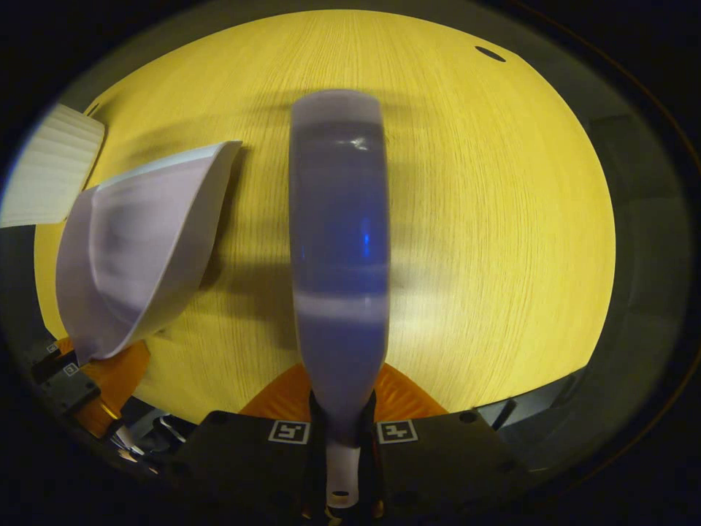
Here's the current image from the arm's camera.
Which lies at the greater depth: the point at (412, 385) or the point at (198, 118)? The point at (198, 118)
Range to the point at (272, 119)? 14.9 cm
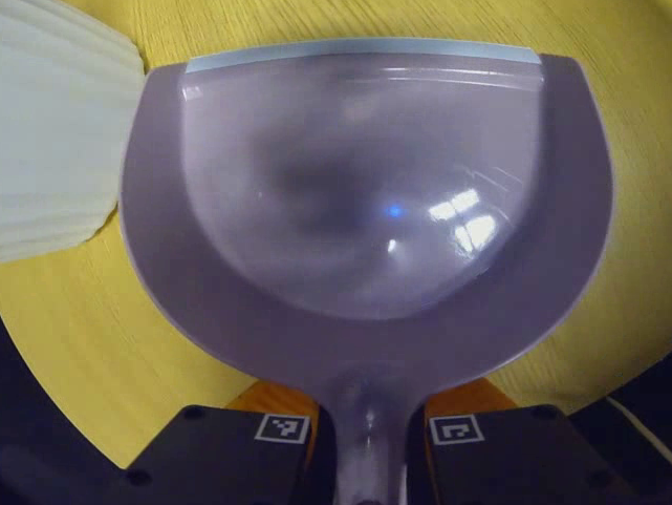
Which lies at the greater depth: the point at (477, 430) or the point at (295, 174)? The point at (295, 174)
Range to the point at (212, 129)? 14.9 cm
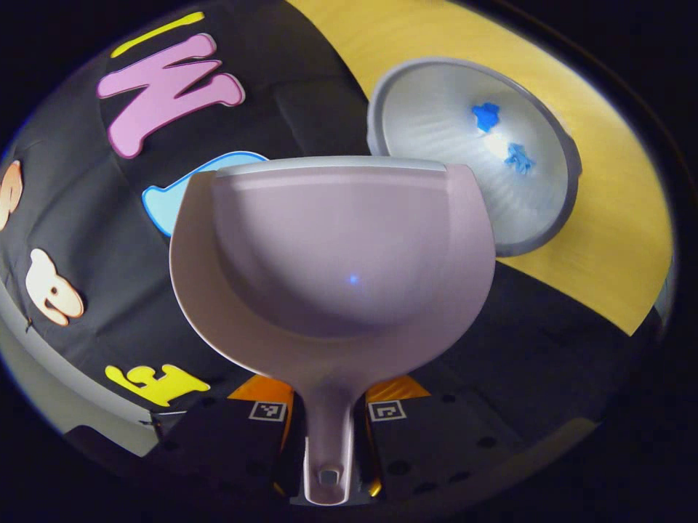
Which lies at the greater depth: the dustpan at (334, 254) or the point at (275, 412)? The dustpan at (334, 254)
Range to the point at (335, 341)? 13.8 cm
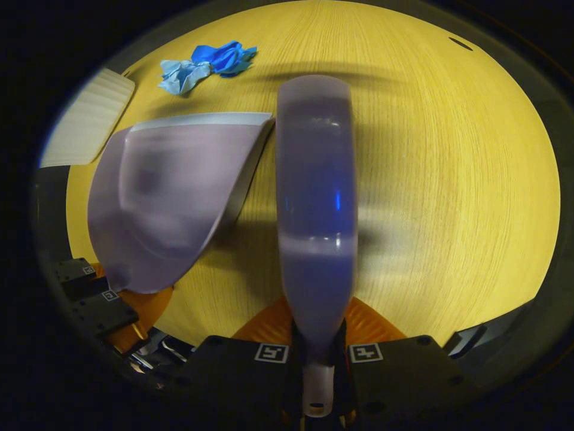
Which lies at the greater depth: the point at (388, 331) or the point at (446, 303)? The point at (446, 303)
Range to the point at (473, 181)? 9.6 cm
